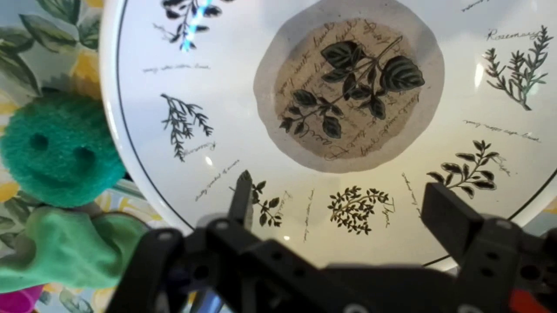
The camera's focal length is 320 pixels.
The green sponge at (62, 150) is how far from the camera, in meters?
0.254m.

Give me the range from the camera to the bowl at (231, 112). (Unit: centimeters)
27.0cm.

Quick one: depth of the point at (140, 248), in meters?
0.102m.

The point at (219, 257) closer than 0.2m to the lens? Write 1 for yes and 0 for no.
1

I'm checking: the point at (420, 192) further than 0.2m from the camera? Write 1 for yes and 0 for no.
1

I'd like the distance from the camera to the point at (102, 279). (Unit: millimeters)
346mm.

